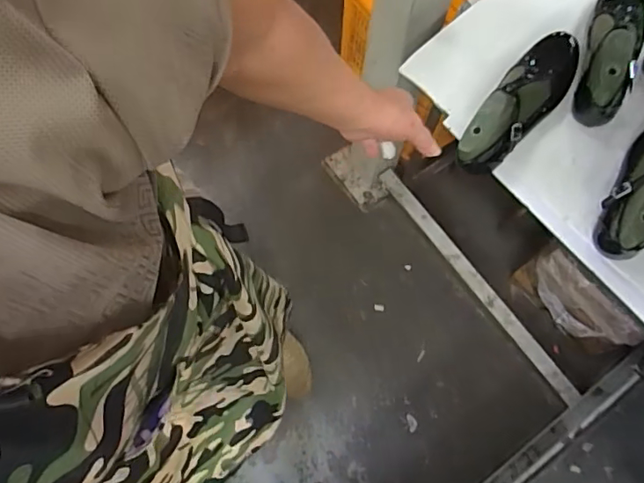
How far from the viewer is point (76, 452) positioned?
256 mm

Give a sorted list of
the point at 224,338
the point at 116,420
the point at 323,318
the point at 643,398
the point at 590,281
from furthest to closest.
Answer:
the point at 323,318, the point at 590,281, the point at 643,398, the point at 224,338, the point at 116,420

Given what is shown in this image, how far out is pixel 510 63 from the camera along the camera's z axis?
0.81m

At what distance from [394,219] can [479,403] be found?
518 mm

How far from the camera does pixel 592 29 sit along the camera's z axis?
30.86 inches

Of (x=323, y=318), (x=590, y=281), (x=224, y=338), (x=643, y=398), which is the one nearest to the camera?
(x=224, y=338)

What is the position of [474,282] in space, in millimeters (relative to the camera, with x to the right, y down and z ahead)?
(397, 108, 1381)

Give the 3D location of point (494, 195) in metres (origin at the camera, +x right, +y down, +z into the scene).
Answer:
(0.451, -0.120, 1.385)

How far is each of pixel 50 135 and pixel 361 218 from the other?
134.3cm

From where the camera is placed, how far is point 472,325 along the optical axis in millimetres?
1370

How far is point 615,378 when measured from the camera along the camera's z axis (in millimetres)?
1198

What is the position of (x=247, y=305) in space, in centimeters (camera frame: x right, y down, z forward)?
(-8.7, 7.5, 60.9)

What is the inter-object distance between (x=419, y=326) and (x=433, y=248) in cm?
21.3

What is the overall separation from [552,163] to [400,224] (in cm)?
66.4

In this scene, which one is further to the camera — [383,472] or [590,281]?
[383,472]

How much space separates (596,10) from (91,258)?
87.5 centimetres

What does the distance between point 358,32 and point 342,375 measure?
2.917ft

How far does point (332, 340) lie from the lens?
54.50 inches

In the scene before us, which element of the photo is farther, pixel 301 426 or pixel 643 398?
pixel 301 426

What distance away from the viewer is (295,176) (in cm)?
152.4

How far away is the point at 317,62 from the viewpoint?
0.43 meters

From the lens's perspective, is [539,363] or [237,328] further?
[539,363]

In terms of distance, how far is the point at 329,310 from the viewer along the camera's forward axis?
4.613 ft
